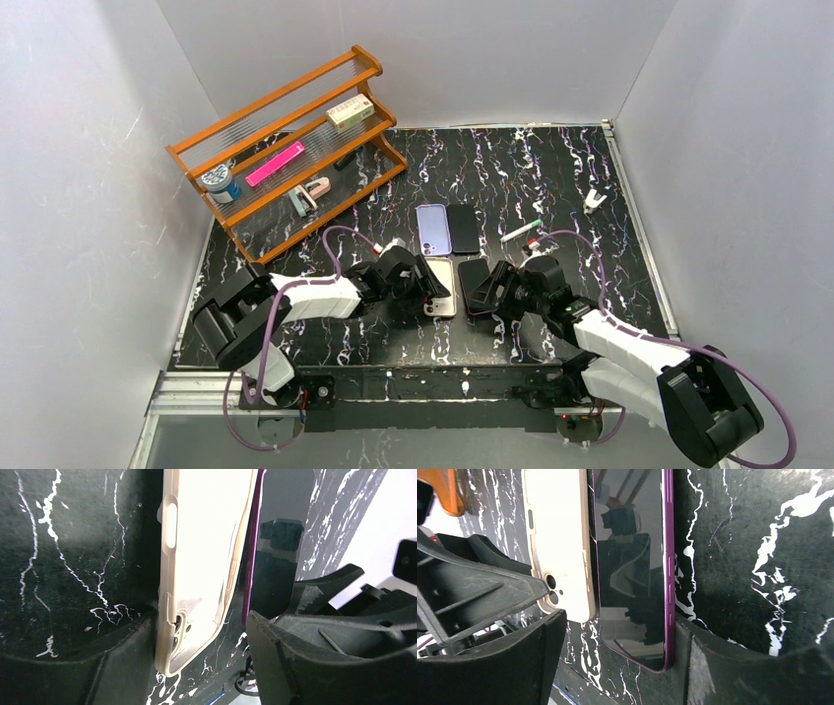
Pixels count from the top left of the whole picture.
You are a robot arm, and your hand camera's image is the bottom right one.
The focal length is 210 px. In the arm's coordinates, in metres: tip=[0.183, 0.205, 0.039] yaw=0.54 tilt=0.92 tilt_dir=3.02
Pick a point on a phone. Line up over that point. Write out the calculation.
Phone: pixel (633, 567)
Where the gripper would land: (619, 611)
Error right in the image ≈ 0.010 m
Error up in the image ≈ 0.035 m
Image right, in the arm's axes = (cos(yaw), sin(yaw)) = (cos(0.54), sin(0.54)) = (0.858, 0.514)
Image up, in the arm's axes = (-sin(yaw), cos(yaw)) = (-0.514, 0.858)
Move = error right * image right + error up * image up = 0.010 * (0.858, 0.514) + 0.035 * (-0.514, 0.858) = (-0.009, 0.035) m
Goal = tip + move = (0.183, 0.205) + (-0.009, 0.035) = (0.174, 0.240) m
Distance to move = sqrt((-0.009)^2 + 0.035^2) = 0.036 m
Lined up before moving (within 0.02 m)? 0.036 >= 0.02, so no
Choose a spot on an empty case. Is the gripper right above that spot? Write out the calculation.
Empty case: pixel (559, 542)
Where the gripper would land: (619, 611)
Error right in the image ≈ -0.090 m
Error up in the image ≈ 0.038 m
Image right, in the arm's axes = (cos(yaw), sin(yaw)) = (cos(0.54), sin(0.54)) = (0.858, 0.514)
Image up, in the arm's axes = (-sin(yaw), cos(yaw)) = (-0.514, 0.858)
Move = error right * image right + error up * image up = -0.090 * (0.858, 0.514) + 0.038 * (-0.514, 0.858) = (-0.097, -0.014) m
Goal = tip + move = (0.183, 0.205) + (-0.097, -0.014) = (0.086, 0.191) m
Distance to move = sqrt((-0.097)^2 + (-0.014)^2) = 0.098 m
Lined up (within 0.02 m)? 0.098 >= 0.02, so no
